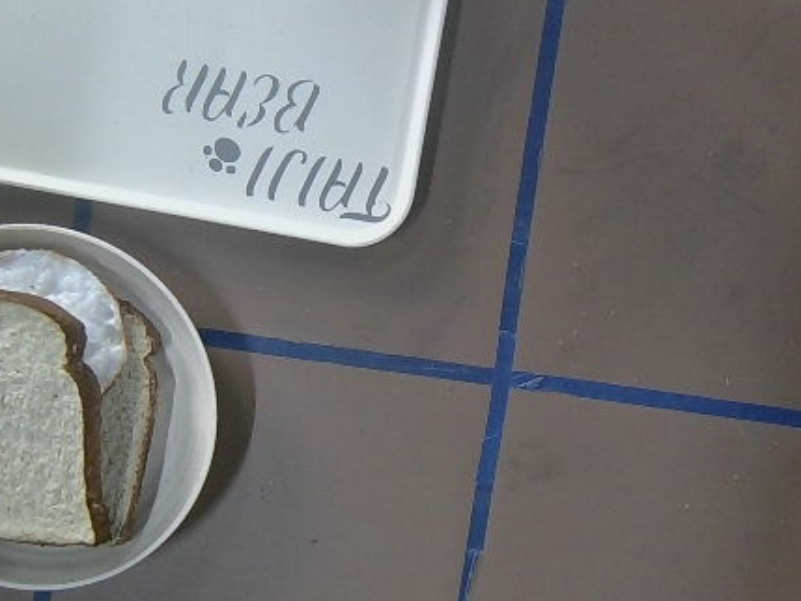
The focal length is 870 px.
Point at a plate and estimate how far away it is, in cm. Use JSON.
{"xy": [183, 430], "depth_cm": 49.1}
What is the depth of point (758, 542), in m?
0.505
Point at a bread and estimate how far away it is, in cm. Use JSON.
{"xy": [0, 392], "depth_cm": 45.0}
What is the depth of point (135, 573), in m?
0.502
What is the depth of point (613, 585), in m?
0.506
